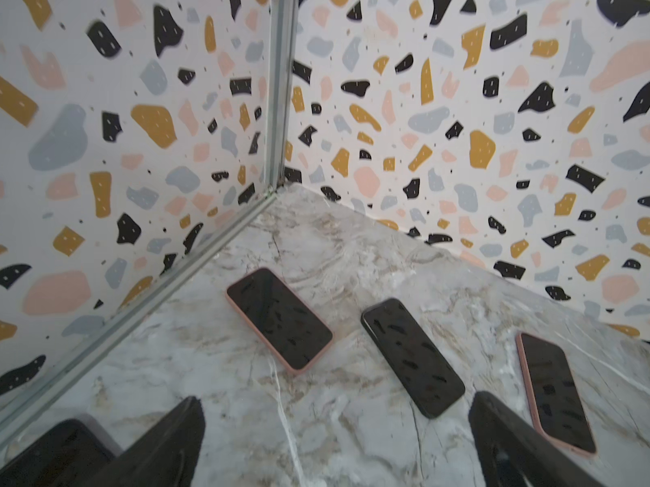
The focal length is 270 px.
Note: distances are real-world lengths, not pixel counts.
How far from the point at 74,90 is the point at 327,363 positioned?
1.189 ft

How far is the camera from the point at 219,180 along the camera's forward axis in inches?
19.24

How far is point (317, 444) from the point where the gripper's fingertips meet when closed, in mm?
229

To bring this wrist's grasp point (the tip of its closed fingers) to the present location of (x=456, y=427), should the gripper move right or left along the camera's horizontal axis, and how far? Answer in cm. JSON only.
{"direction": "right", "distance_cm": 15.3}

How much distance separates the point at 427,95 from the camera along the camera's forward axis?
0.449 meters

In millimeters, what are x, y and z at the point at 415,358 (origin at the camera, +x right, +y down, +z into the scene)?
(120, 143, 352)

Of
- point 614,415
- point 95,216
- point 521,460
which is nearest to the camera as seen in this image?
point 521,460

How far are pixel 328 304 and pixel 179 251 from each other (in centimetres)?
26.0

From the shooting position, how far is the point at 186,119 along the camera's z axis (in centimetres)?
38.2

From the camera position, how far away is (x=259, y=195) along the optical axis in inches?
24.28

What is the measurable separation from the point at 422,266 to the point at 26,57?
52.4 centimetres

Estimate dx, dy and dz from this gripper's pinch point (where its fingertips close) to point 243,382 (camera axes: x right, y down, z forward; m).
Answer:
(-0.094, 0.091, 0.213)

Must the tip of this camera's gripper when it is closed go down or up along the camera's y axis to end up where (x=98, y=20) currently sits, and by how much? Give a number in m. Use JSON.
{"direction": "up", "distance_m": 0.242}

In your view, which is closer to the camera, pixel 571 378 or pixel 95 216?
pixel 95 216

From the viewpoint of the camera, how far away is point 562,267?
0.496 m

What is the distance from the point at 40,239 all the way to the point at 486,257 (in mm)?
665

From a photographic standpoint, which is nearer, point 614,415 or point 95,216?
point 95,216

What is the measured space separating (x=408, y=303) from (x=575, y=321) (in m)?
0.330

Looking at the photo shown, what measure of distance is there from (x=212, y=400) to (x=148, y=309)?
148 mm

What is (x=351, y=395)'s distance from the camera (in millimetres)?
315

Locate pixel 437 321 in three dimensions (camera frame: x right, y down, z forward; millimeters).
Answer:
(176, 115, 415)

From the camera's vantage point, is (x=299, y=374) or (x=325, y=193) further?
(x=325, y=193)

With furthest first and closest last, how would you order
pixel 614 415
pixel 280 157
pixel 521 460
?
pixel 280 157 > pixel 614 415 > pixel 521 460

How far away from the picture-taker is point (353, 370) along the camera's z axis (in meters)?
0.336

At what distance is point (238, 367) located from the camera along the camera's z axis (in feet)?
1.033

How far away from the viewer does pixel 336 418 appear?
0.294 metres

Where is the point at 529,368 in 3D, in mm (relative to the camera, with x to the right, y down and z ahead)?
(293, 168, 373)
